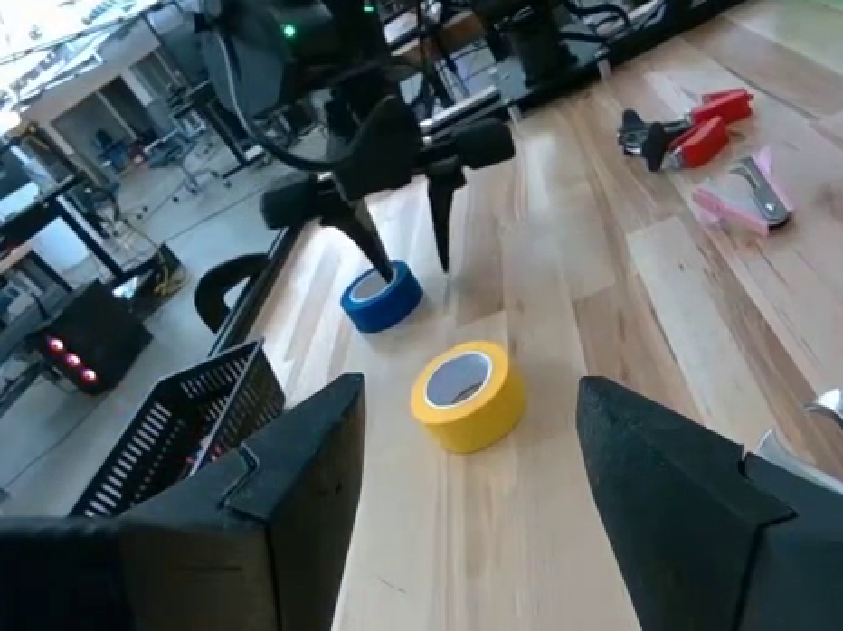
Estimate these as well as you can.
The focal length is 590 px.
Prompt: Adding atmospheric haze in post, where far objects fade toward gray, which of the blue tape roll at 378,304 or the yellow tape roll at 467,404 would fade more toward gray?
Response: The blue tape roll.

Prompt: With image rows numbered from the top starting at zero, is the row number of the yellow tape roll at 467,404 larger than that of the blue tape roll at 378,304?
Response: Yes.

